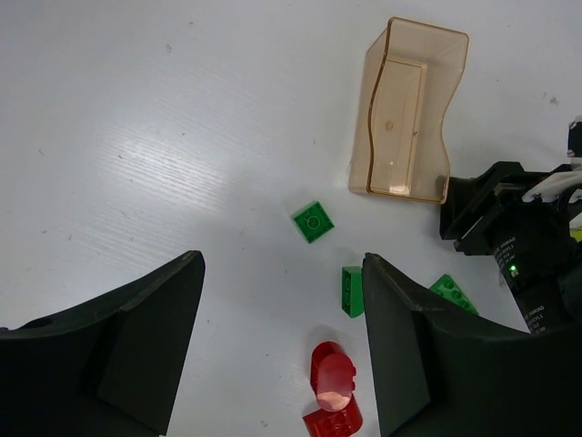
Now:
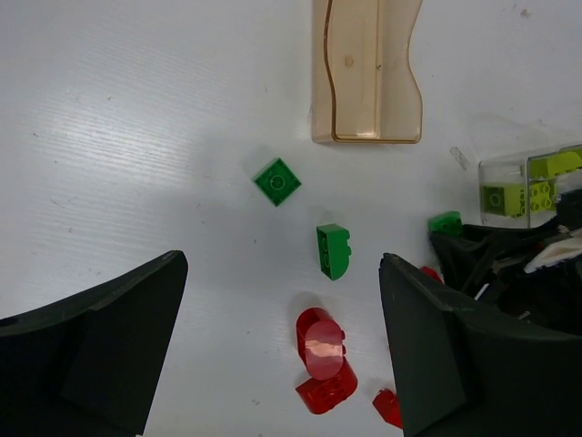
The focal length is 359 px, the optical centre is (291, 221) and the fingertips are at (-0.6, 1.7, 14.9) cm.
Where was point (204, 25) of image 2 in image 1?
[269, 84]
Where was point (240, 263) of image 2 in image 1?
[269, 290]
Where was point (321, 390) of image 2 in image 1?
[327, 422]
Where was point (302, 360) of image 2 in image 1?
[313, 389]
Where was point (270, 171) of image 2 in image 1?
[308, 212]
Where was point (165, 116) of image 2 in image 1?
[226, 154]
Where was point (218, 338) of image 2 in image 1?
[239, 356]
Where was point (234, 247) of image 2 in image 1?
[266, 274]
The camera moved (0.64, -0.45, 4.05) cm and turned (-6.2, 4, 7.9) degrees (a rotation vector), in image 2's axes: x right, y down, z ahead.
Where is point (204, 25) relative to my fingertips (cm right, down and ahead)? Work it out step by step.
Same point in image 1: (269, 84)
Lens distortion: small, but the point shifts too little to triangulate reliably
Estimated depth ≈ 30.2 cm
Right of the camera ≈ -7.4 cm
Down from the camera ≈ -16.7 cm
From the fingertips = (right, down, depth) - fingertips = (-7.4, -16.7, 30.2) - (-0.6, 1.7, 14.9) = (-6.8, -18.4, 15.3) cm
Would the fingertips close on that exact spot? no
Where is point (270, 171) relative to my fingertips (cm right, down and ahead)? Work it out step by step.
Same point in image 1: (308, 212)
Lens distortion: small
Corrected for the turn = (308, 212) rotated by (6.2, -4, -7.9) degrees = (279, 172)
Parallax in x = 279 - 270 = 9 px, too small to triangulate
Estimated depth ≈ 31.6 cm
Right of the camera = (x - centre x) × depth / focal length = (270 - 291) × 31.6 / 359 = -1.8 cm
Down from the camera = (y - centre y) × depth / focal length = (171 - 221) × 31.6 / 359 = -4.4 cm
From the fingertips = (right, down, depth) - fingertips = (-1.8, -4.4, 31.6) - (-0.6, 1.7, 14.9) = (-1.2, -6.1, 16.7) cm
Would the fingertips close on that exact spot? no
